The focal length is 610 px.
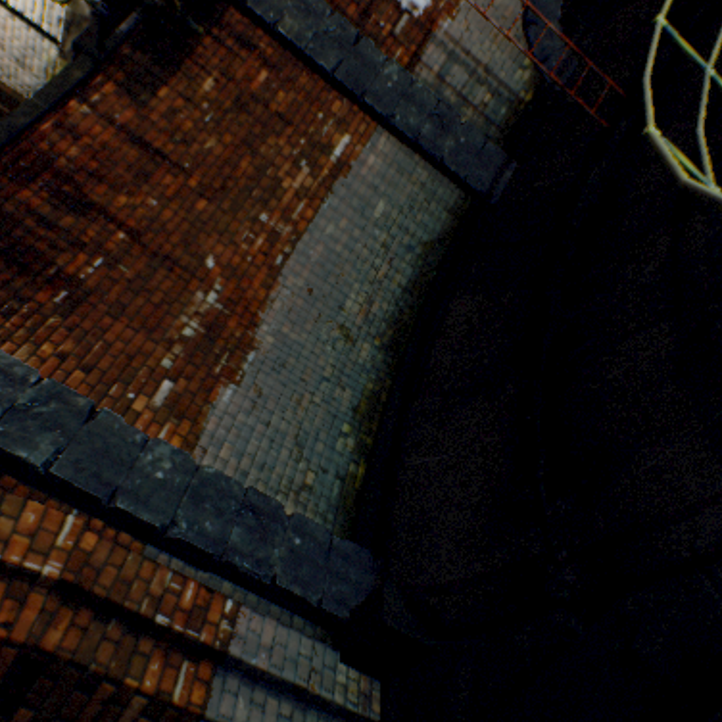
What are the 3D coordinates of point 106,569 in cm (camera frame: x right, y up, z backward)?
(-143, -118, -348)

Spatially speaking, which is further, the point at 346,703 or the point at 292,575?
the point at 292,575

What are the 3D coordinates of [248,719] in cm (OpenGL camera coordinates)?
(-64, -206, -347)

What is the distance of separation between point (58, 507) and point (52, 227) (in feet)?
8.27

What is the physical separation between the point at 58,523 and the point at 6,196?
2.95m

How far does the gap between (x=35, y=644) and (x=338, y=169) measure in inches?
216

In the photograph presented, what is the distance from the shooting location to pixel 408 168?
7.41 meters

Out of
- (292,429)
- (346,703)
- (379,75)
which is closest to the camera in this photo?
(346,703)

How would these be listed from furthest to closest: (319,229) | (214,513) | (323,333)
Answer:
(319,229) > (323,333) > (214,513)

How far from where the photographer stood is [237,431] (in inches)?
197

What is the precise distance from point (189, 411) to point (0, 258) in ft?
5.87

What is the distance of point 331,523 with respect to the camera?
4.98 m

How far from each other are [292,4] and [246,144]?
1.73m

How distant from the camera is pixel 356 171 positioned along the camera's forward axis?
280 inches

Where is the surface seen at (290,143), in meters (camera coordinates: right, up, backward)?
(-0.76, 2.37, -6.84)

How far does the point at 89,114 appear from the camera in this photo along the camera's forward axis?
5857 millimetres

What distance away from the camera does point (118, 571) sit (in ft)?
11.5

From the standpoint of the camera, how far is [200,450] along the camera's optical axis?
15.4ft

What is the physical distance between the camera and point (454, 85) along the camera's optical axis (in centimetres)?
773

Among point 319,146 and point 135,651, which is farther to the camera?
point 319,146

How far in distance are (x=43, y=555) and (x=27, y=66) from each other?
7391 mm

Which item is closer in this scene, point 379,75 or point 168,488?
point 168,488

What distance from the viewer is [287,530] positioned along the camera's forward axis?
4404mm
